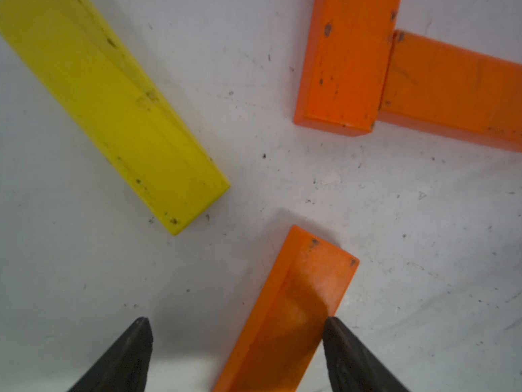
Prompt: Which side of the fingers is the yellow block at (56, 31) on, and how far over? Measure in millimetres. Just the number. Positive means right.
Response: -55

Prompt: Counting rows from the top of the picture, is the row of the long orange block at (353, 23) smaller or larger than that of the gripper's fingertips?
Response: smaller

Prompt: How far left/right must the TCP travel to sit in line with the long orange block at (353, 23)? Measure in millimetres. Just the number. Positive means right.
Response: 44

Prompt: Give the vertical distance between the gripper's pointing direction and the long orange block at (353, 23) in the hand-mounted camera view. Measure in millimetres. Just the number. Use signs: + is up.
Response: 104

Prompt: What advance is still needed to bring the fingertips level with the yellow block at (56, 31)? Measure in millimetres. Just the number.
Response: 22

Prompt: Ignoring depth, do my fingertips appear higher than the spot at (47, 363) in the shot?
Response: yes

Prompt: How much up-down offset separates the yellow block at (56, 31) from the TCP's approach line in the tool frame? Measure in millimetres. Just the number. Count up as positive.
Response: 100

